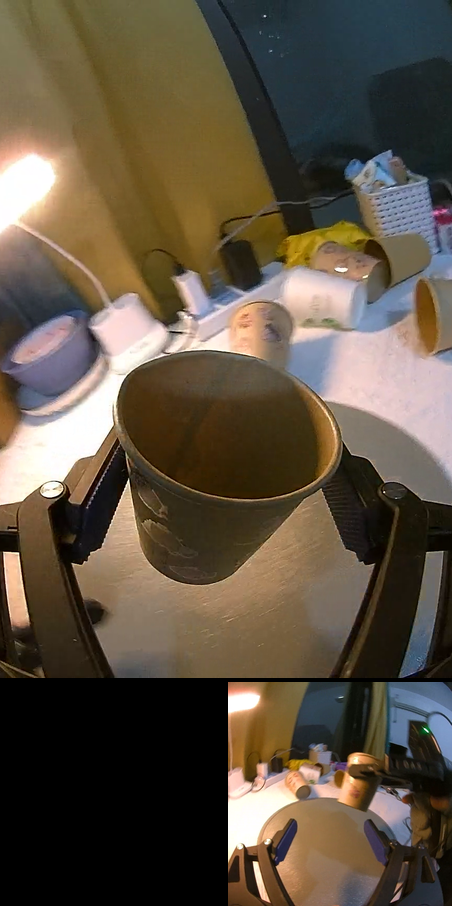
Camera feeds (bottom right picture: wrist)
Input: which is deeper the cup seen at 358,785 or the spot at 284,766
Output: the spot at 284,766
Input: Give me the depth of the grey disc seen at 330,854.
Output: 17.0 cm
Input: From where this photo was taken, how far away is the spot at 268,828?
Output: 18.1 cm
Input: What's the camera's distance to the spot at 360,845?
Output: 20.0 cm
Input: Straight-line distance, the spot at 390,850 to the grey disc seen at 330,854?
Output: 13.3 cm
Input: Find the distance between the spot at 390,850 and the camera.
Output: 7.0 cm
